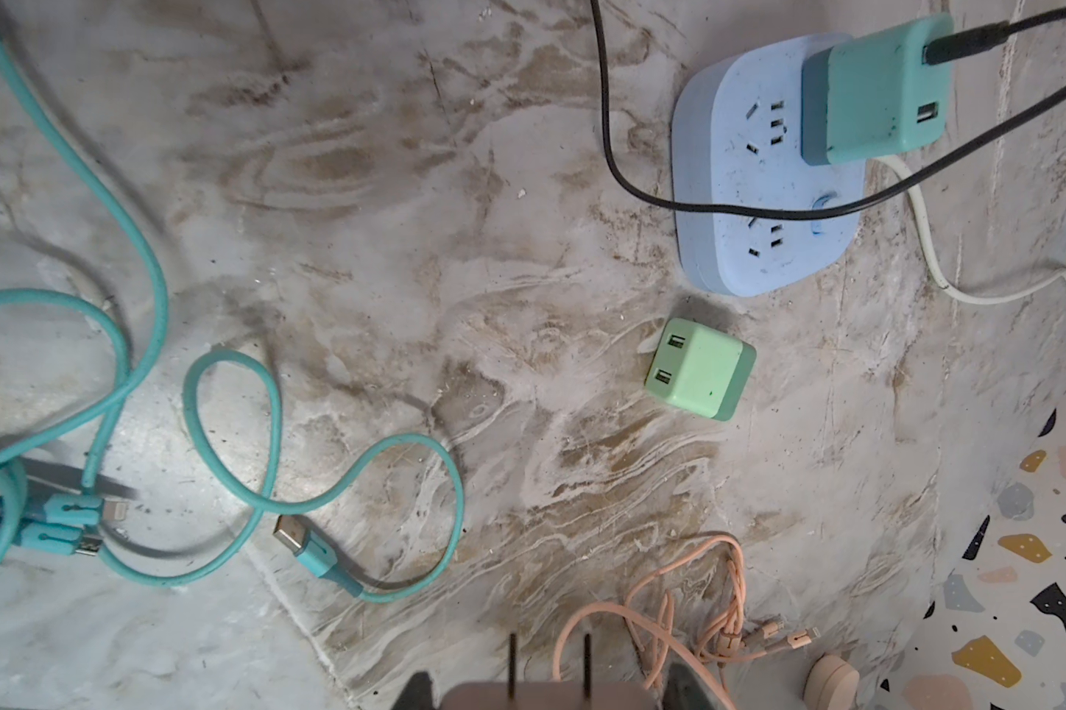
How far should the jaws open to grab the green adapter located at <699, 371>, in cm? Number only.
5.0
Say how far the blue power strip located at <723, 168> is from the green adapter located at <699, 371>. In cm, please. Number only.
8.6
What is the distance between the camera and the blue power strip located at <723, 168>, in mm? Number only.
212
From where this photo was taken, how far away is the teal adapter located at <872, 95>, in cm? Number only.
19.0
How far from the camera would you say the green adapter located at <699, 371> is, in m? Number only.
0.248
